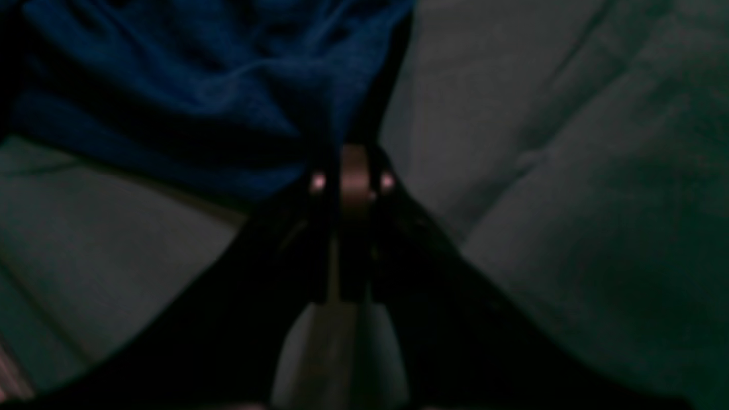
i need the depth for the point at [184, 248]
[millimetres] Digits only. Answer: 145
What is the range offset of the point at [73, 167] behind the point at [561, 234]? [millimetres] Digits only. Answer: 47
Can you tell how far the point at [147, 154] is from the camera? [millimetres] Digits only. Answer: 146
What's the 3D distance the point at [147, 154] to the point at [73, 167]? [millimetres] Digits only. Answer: 46
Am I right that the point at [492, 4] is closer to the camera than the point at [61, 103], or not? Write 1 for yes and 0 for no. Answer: 1
